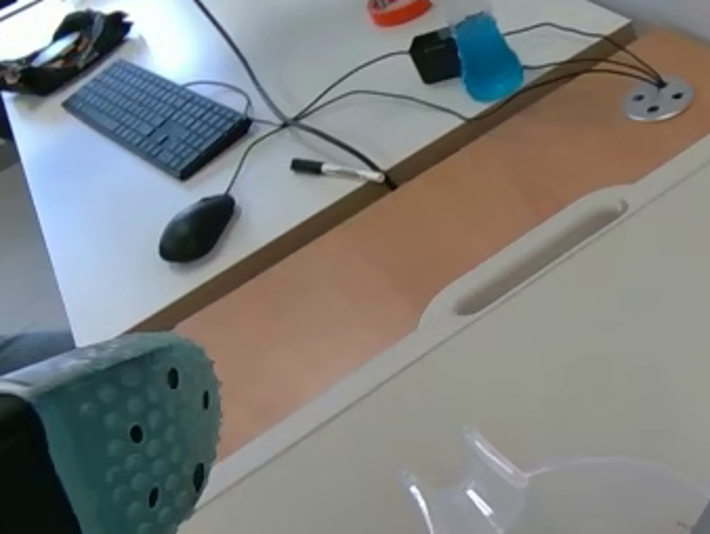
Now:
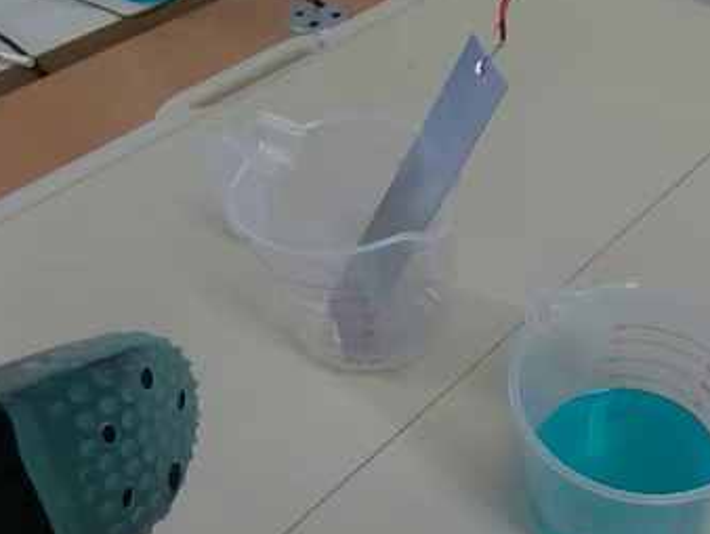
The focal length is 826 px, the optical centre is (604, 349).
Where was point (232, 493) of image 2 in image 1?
out of view
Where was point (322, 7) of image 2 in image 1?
[664, 87]
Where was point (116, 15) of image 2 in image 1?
[461, 118]
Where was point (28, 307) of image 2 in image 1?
out of view
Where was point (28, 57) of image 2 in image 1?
[380, 173]
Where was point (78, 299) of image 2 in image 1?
out of view
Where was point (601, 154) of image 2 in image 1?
out of view
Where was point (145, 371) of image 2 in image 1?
on the gripper
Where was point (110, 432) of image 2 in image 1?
on the gripper
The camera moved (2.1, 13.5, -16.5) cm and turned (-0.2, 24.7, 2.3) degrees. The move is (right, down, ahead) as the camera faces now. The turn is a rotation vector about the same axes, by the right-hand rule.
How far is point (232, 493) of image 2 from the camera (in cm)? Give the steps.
In image 1: out of view, so can't triangulate
Depth by eye ≈ 34.4 cm
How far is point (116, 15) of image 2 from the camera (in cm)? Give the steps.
In image 1: (461, 118)
Lens distortion: too large to triangulate
Depth by eye ≈ 91.2 cm
